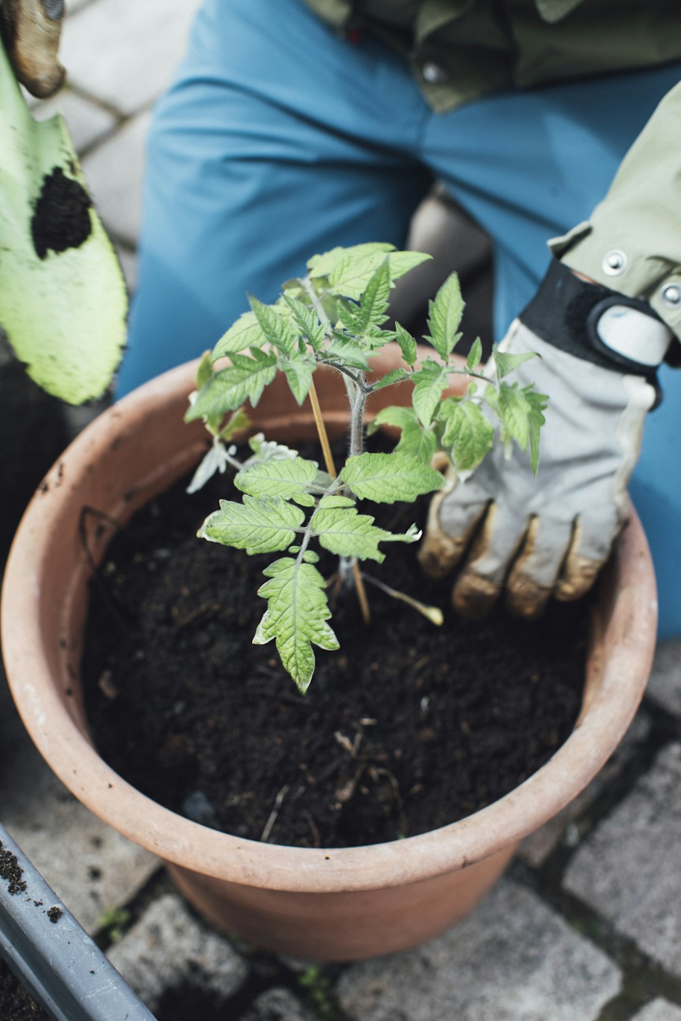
The photo places the glove cuff seen at (581, 318) at a depth of 670 millimeters.
In camera coordinates, the bamboo stake has a depth of 664 millimeters.
In the real scene, the glove cuff seen at (581, 318) and the bamboo stake seen at (334, 476) are separated by 160 millimeters, point to point.
